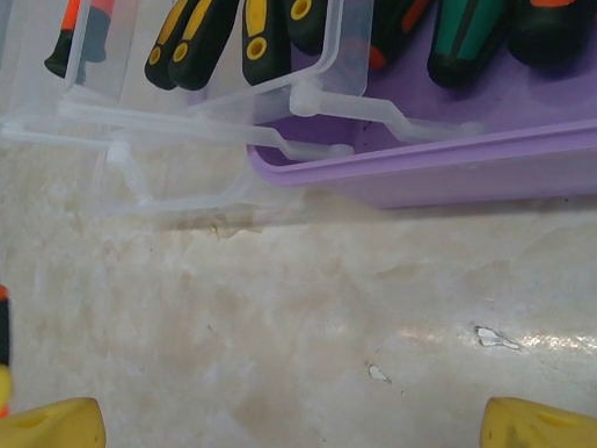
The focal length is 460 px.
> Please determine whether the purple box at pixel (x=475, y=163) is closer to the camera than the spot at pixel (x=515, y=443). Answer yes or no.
no
